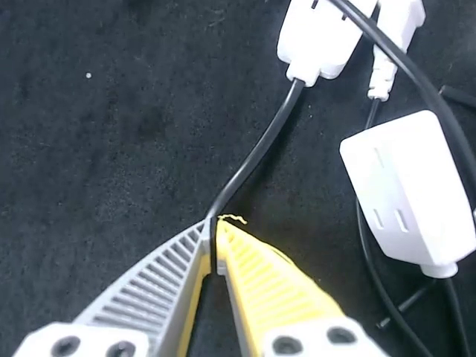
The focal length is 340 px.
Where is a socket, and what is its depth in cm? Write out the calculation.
Pixel: (410, 190)
Edge pixels: (384, 123), (442, 277)
Size in the image = √((442 − 384)² + (277 − 123)²) = 165 px
Real size ≈ 5.2 cm
Distance = focal length × real size / size in the image = 340 × 5.2 / 165 = 10.7 cm
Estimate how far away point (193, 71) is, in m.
0.147
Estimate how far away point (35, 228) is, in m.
0.141
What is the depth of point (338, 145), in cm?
14.2
